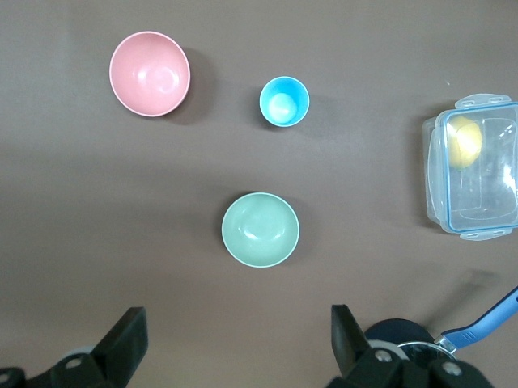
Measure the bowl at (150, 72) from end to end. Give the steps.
Real span ≈ 13.7 cm
Opposite edges: (149, 31), (149, 115)
Span in pixels = 115 - 31 = 84 px
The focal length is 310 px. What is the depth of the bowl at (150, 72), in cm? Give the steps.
Depth = focal length * real span / span in pixels = 310 * 13.7 / 84 = 50.6 cm
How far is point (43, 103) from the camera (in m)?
0.577
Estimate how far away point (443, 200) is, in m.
0.505
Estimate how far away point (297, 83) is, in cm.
50.3
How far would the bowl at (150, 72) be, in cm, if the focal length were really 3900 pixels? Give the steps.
Depth = focal length * real span / span in pixels = 3900 * 13.7 / 84 = 636.1 cm
